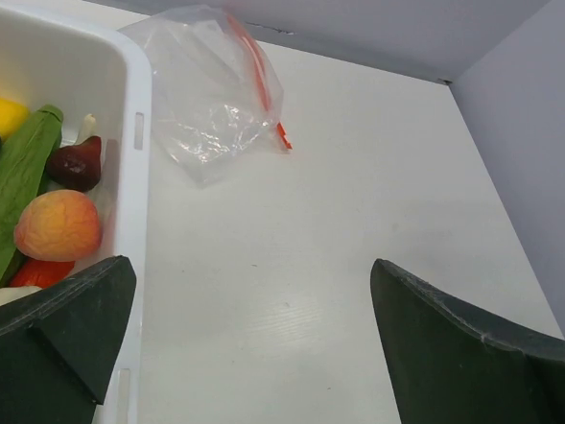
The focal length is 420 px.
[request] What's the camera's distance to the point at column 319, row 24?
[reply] 77.2 cm
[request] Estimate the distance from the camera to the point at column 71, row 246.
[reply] 33.0 cm
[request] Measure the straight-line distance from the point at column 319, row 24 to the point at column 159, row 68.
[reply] 34.9 cm
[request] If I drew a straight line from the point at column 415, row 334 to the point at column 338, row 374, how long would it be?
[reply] 43.5 cm
